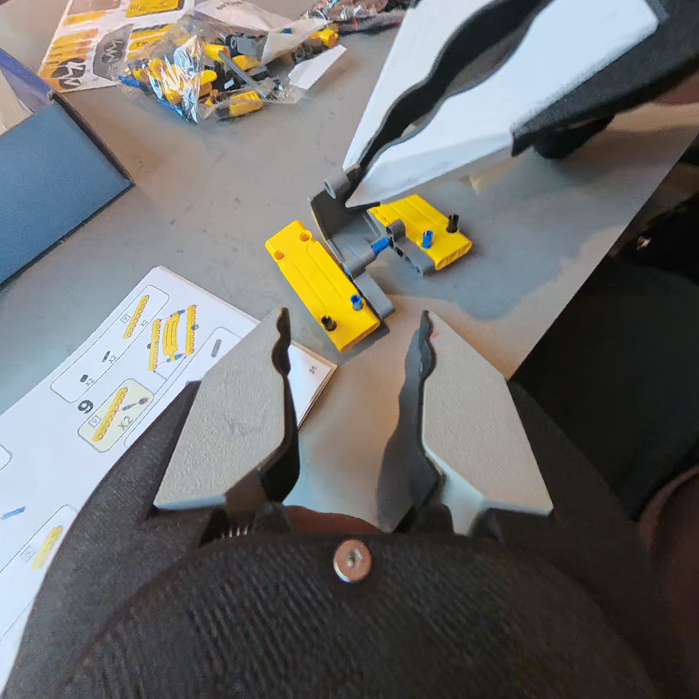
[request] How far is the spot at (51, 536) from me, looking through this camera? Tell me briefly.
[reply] The camera sees the spot at (51, 536) at a depth of 13.9 cm.
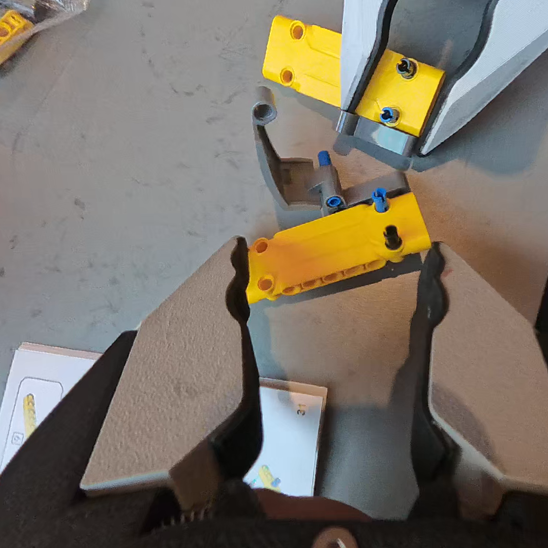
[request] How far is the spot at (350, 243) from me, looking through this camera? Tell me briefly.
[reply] The camera sees the spot at (350, 243) at a depth of 13.7 cm.
